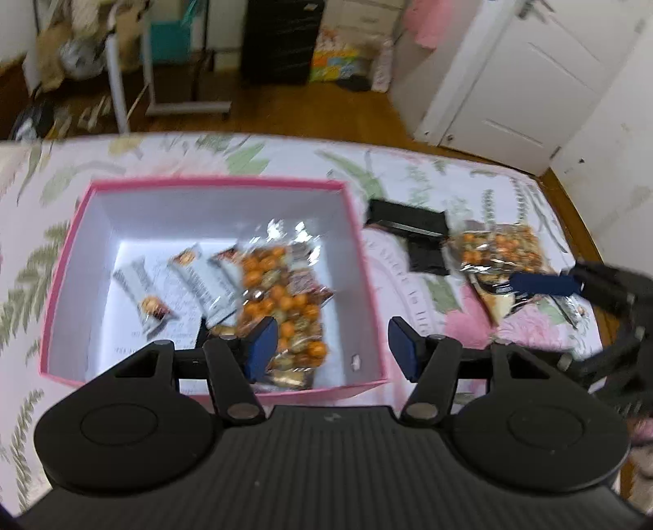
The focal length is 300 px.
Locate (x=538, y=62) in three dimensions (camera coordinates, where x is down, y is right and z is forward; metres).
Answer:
(-0.875, 0.962, 0.950)

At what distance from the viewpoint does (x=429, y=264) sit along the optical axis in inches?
15.56

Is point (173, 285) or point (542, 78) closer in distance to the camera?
point (173, 285)

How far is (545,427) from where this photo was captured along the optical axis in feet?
0.14

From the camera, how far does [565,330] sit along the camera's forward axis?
1.317ft

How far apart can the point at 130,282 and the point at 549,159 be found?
2086 millimetres

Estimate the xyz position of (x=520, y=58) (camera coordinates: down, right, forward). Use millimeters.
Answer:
(-867, 853, 952)

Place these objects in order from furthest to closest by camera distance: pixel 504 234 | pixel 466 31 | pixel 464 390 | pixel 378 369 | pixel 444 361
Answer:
pixel 466 31
pixel 504 234
pixel 464 390
pixel 378 369
pixel 444 361

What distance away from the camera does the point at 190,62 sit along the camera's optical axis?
1.13 metres

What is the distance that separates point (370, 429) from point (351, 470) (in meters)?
0.01

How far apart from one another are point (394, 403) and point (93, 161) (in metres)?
0.57

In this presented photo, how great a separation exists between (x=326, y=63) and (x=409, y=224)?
1422 millimetres

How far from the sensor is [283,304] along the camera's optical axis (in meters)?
0.29

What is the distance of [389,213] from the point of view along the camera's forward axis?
1.397 feet

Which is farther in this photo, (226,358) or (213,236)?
(213,236)

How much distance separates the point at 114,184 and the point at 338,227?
252 mm

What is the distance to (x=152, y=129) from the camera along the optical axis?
1023 millimetres

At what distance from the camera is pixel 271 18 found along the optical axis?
105.8cm

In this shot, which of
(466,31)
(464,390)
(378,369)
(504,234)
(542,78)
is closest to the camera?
(378,369)

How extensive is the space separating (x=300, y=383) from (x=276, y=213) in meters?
0.18

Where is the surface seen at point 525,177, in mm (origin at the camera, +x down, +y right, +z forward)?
(-191, 502, 653)

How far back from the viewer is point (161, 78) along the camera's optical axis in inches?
43.46

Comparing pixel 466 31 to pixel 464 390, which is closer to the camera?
pixel 464 390
